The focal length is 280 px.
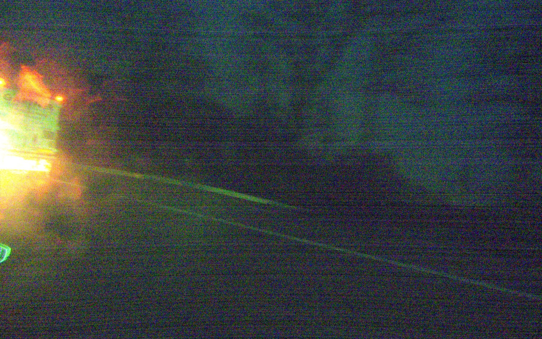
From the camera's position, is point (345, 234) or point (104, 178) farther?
point (104, 178)

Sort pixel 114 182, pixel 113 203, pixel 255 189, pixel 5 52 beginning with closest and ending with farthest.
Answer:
1. pixel 113 203
2. pixel 5 52
3. pixel 114 182
4. pixel 255 189

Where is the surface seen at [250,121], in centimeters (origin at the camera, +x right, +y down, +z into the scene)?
(-184, -458, 2369)

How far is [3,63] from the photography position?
36.4ft

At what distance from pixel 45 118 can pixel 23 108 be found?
84 cm

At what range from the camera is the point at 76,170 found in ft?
44.7

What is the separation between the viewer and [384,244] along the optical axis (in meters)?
8.25

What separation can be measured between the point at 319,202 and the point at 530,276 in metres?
15.3

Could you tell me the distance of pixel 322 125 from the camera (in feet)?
125

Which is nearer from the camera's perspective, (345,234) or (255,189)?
(345,234)

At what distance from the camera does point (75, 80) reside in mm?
13165

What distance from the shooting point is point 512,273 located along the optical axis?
6.45 meters

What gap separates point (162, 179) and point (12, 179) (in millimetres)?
7587

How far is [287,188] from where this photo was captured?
2408 centimetres

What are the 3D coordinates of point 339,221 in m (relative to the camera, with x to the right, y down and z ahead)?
(4.76, 3.00, 19.62)

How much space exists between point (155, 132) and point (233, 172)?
2871 centimetres

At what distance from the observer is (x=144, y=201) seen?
1054 cm

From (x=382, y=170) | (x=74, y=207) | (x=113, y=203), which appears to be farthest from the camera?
(x=382, y=170)

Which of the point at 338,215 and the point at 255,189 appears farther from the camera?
the point at 255,189

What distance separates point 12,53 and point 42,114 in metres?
2.45

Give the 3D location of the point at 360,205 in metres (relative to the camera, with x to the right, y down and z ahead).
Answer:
(7.07, 2.16, 22.20)

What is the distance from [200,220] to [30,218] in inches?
157

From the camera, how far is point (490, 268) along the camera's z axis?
266 inches
